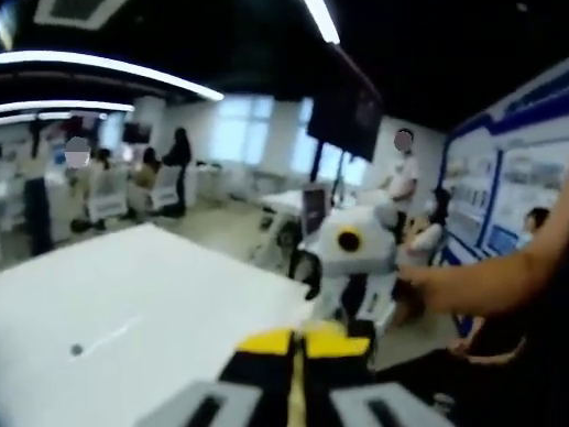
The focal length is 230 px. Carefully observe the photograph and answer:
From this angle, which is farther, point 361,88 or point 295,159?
point 295,159

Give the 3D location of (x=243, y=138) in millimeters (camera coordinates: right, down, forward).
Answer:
(-873, -1594, 4663)

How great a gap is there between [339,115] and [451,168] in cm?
333.4

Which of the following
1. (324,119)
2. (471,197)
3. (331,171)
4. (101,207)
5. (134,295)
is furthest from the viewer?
(331,171)

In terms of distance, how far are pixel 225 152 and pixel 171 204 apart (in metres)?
2.286

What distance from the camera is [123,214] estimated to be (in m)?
2.191

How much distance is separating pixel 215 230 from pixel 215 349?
2.818m

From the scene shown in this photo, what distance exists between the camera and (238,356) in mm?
74

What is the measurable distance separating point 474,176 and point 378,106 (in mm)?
2140

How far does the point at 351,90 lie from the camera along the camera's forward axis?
77.1cm

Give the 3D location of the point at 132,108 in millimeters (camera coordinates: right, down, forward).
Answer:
(-3813, -2623, 4385)

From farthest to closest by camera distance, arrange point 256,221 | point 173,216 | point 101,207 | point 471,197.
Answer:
point 256,221 > point 173,216 > point 471,197 > point 101,207

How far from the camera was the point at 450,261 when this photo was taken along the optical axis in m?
2.245

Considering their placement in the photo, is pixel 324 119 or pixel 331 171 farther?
pixel 331 171

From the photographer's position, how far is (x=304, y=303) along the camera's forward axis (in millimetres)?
701

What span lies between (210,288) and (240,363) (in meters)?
0.686

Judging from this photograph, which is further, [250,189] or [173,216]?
[250,189]

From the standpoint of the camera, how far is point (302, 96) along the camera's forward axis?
423.1cm

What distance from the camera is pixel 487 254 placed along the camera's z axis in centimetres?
147.1

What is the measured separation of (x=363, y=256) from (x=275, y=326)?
457 mm

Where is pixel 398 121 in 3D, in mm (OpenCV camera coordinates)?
(2132, -1760, 3726)

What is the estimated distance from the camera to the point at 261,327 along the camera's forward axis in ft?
1.840

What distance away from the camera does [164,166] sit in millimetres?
2625
